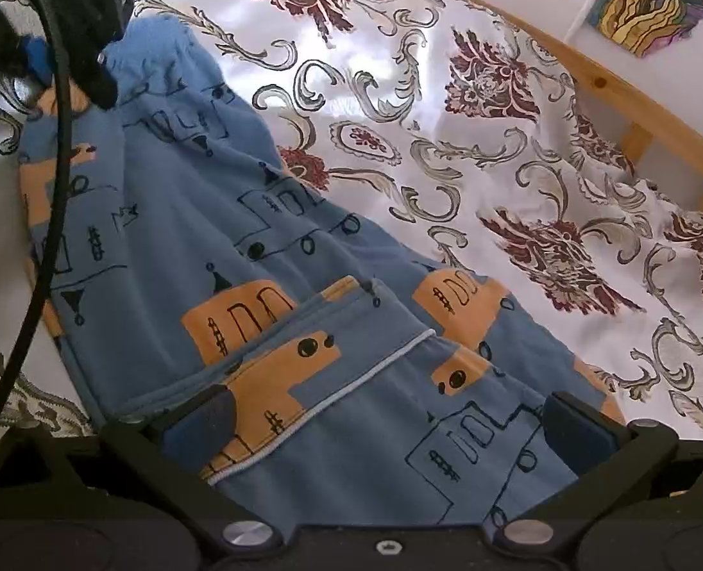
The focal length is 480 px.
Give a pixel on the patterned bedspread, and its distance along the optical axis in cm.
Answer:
[512,126], 50.7 cm

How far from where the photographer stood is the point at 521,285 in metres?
0.322

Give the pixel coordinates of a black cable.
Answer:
[64,148]

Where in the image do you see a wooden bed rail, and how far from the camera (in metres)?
(681, 135), 0.651 metres

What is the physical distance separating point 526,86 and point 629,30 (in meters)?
0.334

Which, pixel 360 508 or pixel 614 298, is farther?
pixel 614 298

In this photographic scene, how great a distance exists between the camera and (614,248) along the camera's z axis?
1.522ft

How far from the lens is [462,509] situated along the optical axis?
0.502 feet

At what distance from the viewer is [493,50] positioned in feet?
1.885

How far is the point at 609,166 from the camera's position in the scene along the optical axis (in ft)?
2.028

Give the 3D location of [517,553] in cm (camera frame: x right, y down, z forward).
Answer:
(2.0, 3.3, 5.0)

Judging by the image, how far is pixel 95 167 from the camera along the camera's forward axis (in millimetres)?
182

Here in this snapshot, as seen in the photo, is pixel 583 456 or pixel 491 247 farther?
pixel 491 247

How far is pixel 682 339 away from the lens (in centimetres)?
36.3

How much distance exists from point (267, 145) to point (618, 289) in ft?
1.164

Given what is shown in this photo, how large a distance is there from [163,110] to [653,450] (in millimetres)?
256

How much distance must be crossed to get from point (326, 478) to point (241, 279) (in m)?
0.092

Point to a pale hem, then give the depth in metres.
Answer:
(357, 383), 0.173 metres

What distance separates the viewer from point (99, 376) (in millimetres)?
134

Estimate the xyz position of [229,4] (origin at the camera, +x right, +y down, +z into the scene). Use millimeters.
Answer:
(-102, -225, 331)
